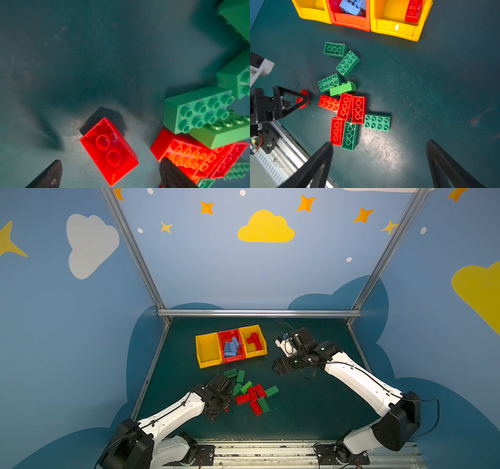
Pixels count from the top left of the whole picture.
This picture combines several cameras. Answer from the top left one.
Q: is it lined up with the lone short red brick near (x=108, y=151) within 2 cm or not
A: yep
